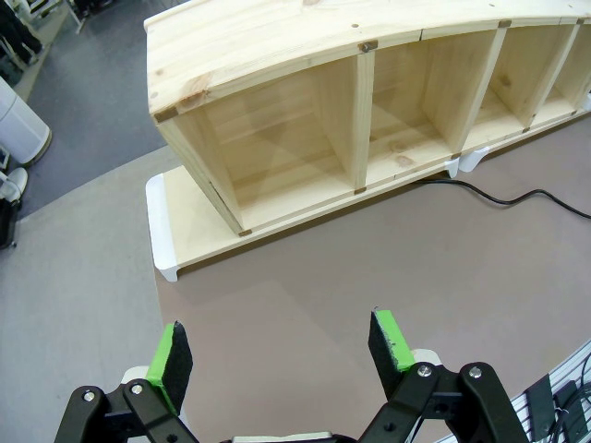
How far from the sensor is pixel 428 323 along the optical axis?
0.48m

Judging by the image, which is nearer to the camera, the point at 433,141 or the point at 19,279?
the point at 433,141

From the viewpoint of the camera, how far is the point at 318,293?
1.714 feet

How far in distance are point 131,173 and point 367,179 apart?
41.12 inches

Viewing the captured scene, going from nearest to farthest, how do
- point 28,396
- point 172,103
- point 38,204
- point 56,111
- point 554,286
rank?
point 172,103 < point 554,286 < point 28,396 < point 38,204 < point 56,111

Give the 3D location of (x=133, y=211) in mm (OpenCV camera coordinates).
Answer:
(-594, -54, 1133)

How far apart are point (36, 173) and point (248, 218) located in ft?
5.21

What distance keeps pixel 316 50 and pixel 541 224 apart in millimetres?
521

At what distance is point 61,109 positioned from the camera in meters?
1.59

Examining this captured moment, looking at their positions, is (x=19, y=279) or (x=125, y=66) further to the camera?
(x=125, y=66)

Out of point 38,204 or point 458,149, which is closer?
point 458,149

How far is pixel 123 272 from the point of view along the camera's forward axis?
1.04 meters

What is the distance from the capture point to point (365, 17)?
0.970 feet

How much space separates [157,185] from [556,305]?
2.508ft

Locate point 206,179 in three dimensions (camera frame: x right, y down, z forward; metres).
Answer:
(-0.107, -0.057, 0.392)

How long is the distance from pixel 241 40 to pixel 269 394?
0.48 meters

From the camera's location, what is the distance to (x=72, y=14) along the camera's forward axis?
7.495 feet

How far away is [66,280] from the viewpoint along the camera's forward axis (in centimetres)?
105.3

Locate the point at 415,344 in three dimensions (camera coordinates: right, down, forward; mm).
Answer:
(183, 181, 468)

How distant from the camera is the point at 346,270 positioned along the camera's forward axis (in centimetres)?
53.2

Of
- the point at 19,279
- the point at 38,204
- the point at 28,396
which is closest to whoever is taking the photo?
the point at 28,396

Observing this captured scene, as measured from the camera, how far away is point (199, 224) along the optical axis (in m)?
0.55

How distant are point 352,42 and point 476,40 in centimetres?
19.6
